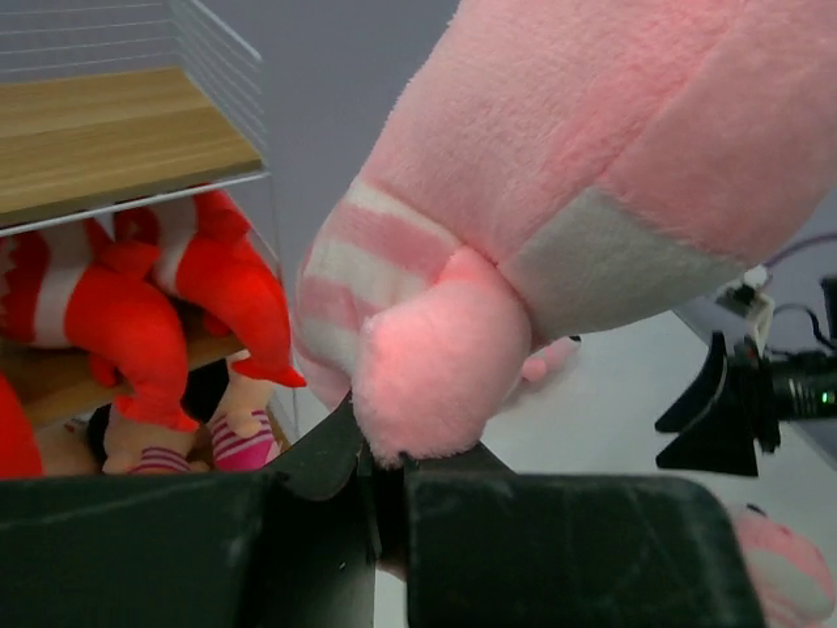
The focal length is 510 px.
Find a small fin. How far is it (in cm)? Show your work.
Position in the image: (132, 258)
Endpoints: (123, 274), (132, 241)
Apparent size = √((132 − 123)² + (274 − 241)²) = 34 px
True size ≈ 2.5 cm
Depth = focal length × true size / apparent size = 510 × 2.5 / 34 = 37.5 cm
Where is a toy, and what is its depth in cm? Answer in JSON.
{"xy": [589, 162], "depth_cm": 8.4}
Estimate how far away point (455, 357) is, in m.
0.090
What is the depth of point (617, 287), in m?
0.096
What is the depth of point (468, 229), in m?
0.101
